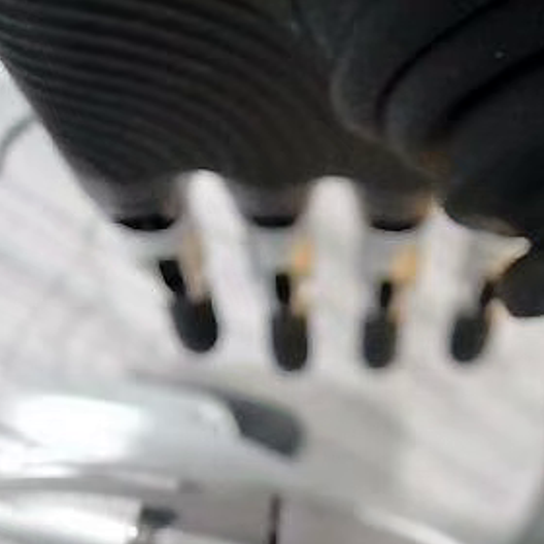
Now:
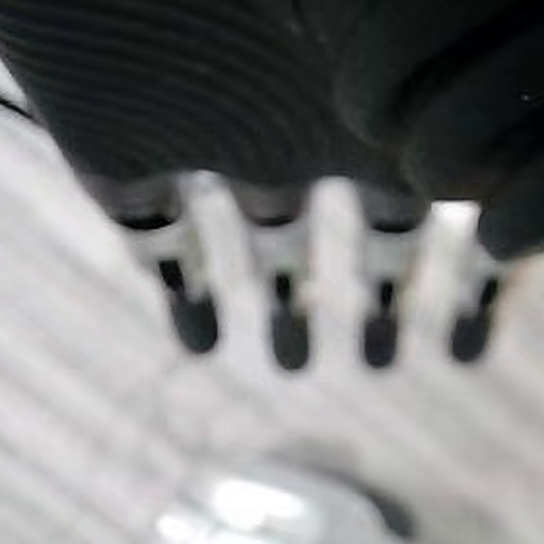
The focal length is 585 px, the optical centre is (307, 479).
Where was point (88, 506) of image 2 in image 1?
out of view
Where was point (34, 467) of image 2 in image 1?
out of view
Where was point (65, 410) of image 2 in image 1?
out of view
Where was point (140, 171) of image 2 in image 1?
on the gripper
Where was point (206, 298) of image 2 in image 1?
on the gripper
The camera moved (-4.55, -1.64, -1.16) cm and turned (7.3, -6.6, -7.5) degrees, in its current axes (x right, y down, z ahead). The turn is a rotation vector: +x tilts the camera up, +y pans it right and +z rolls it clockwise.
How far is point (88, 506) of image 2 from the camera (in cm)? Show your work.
In image 1: out of view, so can't triangulate
Estimated depth ≈ 49.9 cm
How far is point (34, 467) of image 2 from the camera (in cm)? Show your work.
In image 1: out of view, so can't triangulate
Estimated depth ≈ 49.1 cm
